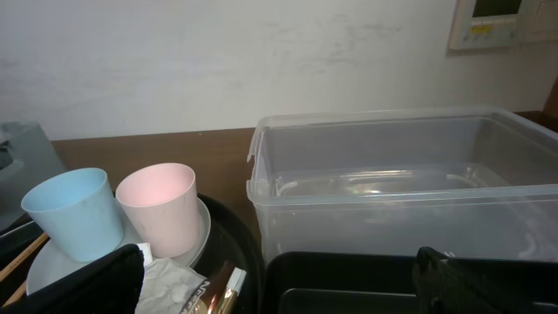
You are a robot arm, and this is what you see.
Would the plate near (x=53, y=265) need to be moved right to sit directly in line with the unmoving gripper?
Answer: yes
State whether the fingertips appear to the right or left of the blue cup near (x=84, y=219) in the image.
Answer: right
